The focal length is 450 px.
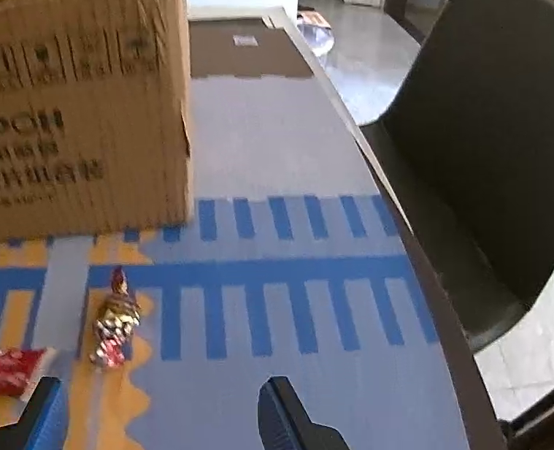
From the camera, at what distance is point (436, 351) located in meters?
0.23

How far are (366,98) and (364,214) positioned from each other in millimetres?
1862

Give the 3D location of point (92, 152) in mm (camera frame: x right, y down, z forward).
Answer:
(-92, -38, 213)

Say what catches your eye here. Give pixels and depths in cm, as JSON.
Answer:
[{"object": "cardboard box", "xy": [25, 91], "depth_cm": 17.8}]

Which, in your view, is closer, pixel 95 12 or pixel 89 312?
pixel 95 12

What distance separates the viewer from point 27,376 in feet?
0.56

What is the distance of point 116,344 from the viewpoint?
19.7 cm

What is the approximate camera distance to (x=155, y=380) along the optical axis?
0.20 meters

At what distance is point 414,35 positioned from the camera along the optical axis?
2.87 metres

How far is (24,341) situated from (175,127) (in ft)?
0.45

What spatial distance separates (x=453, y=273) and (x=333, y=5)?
10.231 ft

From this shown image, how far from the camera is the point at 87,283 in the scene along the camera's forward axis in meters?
0.23

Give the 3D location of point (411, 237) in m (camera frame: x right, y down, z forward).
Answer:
(0.089, 0.007, 0.288)

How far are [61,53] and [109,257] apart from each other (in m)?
0.12

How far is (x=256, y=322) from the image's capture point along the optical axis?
228mm

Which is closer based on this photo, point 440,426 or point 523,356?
point 440,426

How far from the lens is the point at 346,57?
7.850ft

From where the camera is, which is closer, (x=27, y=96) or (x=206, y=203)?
(x=27, y=96)
